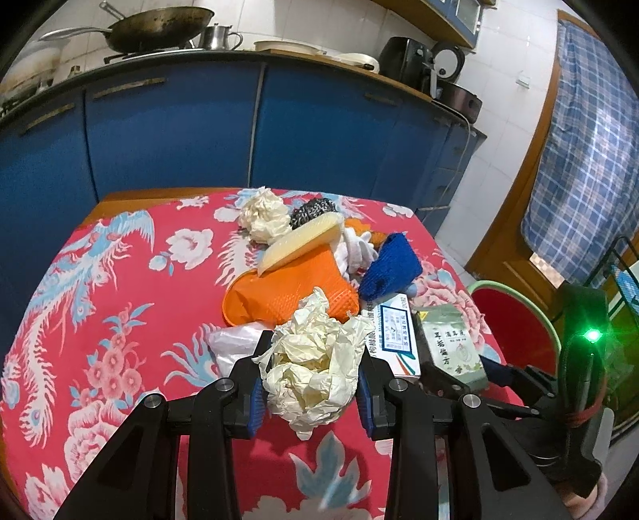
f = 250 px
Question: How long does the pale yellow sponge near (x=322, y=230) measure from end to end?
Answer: 8.3cm.

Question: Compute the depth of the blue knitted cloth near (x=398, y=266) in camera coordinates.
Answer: 19.7cm.

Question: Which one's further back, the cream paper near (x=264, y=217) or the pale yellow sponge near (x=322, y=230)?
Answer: The cream paper.

